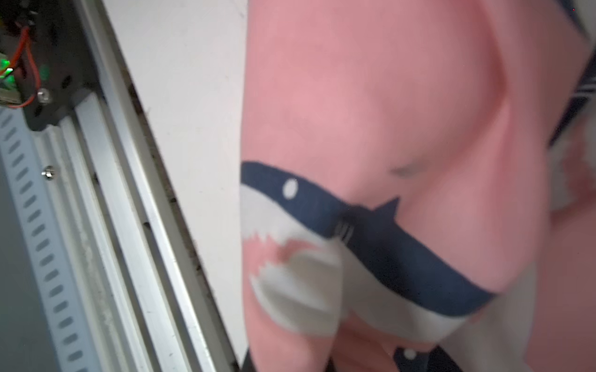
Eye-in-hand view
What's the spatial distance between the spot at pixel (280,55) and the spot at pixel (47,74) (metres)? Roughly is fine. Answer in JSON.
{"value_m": 0.22}

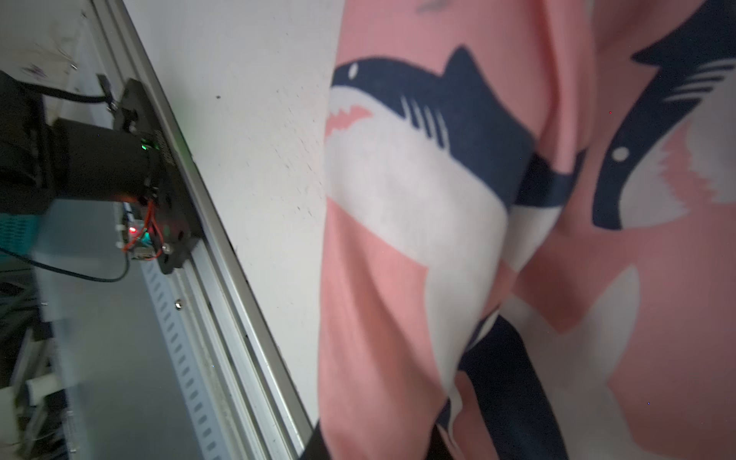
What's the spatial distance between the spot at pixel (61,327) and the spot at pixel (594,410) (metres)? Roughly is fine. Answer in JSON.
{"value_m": 0.71}

